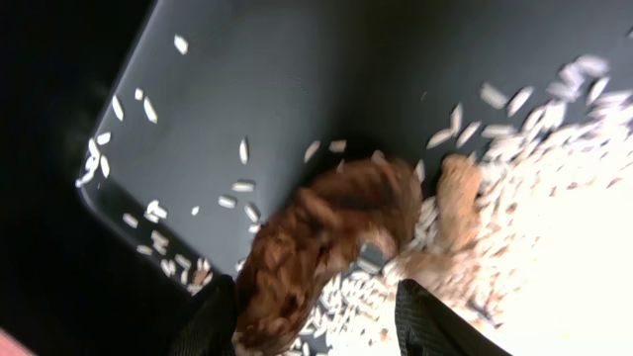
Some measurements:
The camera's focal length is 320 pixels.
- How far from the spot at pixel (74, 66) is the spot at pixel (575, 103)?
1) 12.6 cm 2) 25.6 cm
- 1)
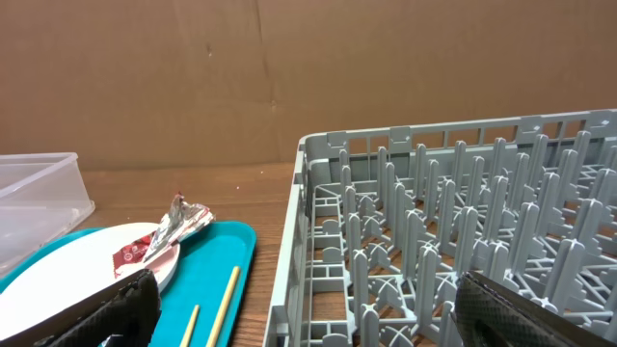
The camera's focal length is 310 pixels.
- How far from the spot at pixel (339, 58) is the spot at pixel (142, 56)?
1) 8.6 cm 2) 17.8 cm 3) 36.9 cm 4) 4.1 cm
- 3)
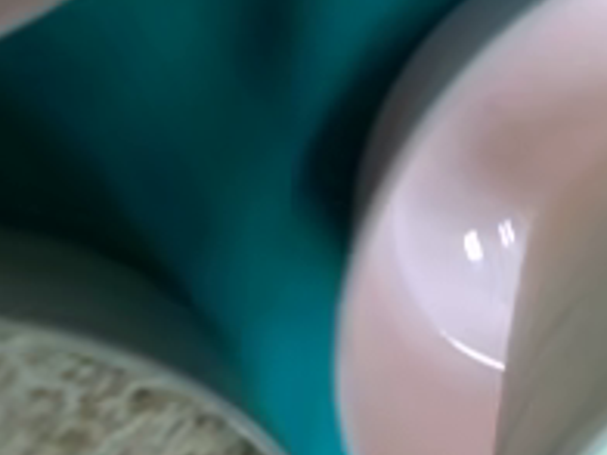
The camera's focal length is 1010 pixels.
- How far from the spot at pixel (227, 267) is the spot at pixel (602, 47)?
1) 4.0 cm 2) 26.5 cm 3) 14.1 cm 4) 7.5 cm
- 4)
